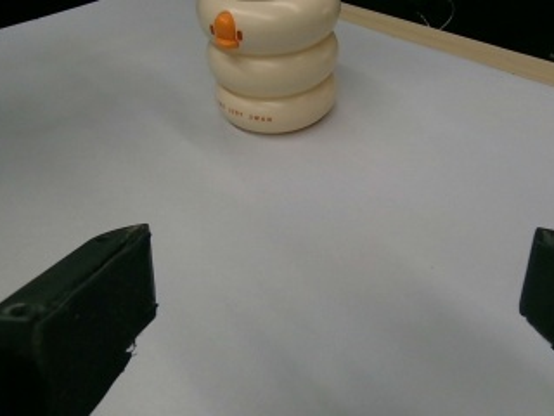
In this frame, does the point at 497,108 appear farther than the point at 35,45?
No

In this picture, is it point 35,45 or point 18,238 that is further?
point 35,45

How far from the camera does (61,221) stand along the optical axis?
261 mm

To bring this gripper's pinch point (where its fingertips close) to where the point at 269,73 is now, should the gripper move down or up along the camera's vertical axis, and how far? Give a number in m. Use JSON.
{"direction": "up", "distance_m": 0.100}

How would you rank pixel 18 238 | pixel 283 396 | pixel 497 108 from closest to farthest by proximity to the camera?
pixel 283 396, pixel 18 238, pixel 497 108

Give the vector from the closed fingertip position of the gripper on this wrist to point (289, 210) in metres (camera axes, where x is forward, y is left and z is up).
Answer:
(0.139, 0.006, 0.005)

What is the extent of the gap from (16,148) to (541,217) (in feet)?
1.305

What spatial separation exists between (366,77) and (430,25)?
4.693ft

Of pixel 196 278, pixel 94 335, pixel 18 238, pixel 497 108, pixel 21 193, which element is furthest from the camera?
pixel 497 108

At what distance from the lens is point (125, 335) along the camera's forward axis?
77 millimetres

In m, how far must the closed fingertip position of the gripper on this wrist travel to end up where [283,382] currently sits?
0.101

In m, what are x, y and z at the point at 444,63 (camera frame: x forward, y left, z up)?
(0.369, -0.169, 0.146)

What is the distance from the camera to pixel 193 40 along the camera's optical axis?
0.443m

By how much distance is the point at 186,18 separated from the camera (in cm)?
48.7

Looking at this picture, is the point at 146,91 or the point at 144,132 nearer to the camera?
the point at 144,132

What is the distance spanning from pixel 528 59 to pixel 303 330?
0.410m

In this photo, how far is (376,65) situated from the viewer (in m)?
0.375

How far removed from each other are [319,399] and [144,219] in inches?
6.25

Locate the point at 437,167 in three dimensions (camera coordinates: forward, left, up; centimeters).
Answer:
(26.8, -11.7, 3.0)

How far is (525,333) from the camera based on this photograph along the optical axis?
0.593ft

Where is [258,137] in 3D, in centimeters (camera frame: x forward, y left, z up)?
(30.6, 1.4, 5.7)

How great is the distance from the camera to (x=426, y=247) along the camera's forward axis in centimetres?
22.2

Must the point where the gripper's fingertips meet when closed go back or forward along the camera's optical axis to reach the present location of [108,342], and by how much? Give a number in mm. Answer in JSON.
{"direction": "back", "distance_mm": 40}

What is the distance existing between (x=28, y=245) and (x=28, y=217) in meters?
0.026

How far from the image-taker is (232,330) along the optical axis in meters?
0.198

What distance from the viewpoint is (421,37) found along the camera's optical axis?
45.6cm

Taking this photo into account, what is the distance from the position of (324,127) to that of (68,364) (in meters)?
0.274
